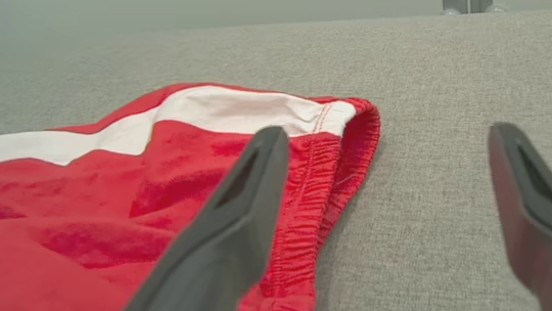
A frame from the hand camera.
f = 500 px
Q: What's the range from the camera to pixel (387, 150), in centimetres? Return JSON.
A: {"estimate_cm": 28.3}
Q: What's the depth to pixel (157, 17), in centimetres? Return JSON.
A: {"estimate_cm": 89.8}
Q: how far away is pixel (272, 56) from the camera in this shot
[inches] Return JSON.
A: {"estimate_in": 16.5}
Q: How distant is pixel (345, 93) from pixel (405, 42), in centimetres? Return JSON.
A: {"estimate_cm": 8.9}
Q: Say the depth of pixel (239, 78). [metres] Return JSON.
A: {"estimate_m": 0.397}
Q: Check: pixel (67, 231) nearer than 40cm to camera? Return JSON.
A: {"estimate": true}
